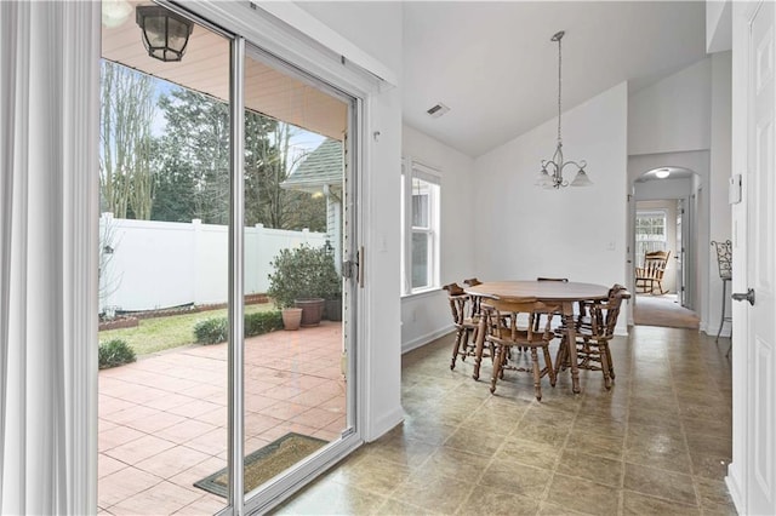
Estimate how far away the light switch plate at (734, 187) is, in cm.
198.6
